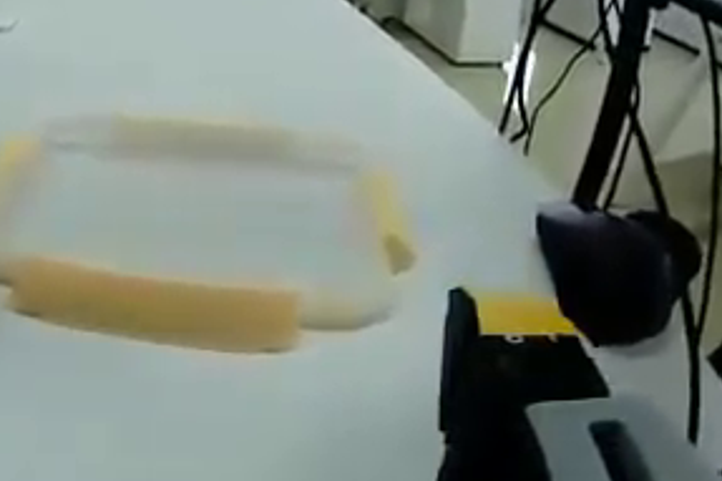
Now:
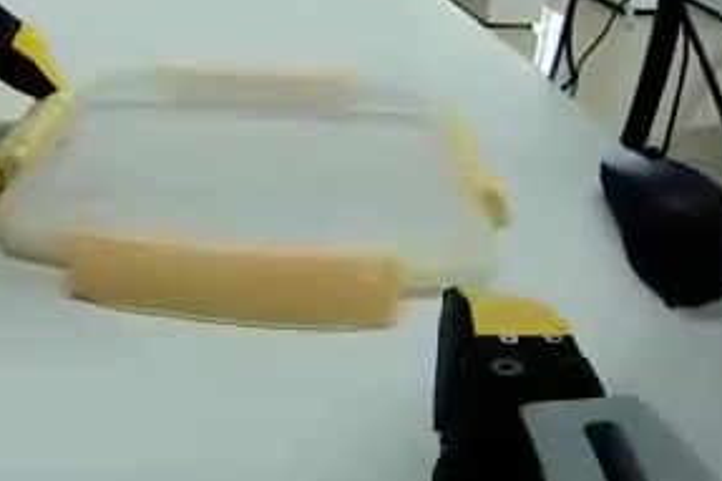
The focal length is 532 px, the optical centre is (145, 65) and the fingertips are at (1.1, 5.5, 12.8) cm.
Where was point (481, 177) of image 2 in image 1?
[389, 226]
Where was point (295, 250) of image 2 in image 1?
[227, 287]
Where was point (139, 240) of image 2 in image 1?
[83, 265]
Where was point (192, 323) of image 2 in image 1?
[125, 340]
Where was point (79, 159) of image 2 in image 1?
[35, 193]
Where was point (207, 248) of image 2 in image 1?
[151, 281]
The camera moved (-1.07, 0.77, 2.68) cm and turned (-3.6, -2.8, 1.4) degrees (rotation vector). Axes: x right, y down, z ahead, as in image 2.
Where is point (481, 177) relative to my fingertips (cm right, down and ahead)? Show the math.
Match in image 1: (389, 226)
Lens distortion: too large to triangulate
Estimated depth ≈ 20.5 cm
Right of the camera ≈ 15.4 cm
Down from the camera ≈ 5.1 cm
From the fingertips = (right, down, depth) - fingertips = (15.4, 5.1, 20.5) - (1.1, 5.5, 12.8) = (14.3, -0.4, 7.7) cm
Between the fingers? no
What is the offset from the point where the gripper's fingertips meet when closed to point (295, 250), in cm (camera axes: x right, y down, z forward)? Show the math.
Match in image 1: (227, 287)
Lens distortion: too large to triangulate
Estimated depth ≈ 16.8 cm
Right of the camera ≈ 5.1 cm
Down from the camera ≈ 6.3 cm
From the fingertips = (right, down, depth) - fingertips = (5.1, 6.3, 16.8) - (1.1, 5.5, 12.8) = (4.0, 0.8, 4.0) cm
Between the fingers? no
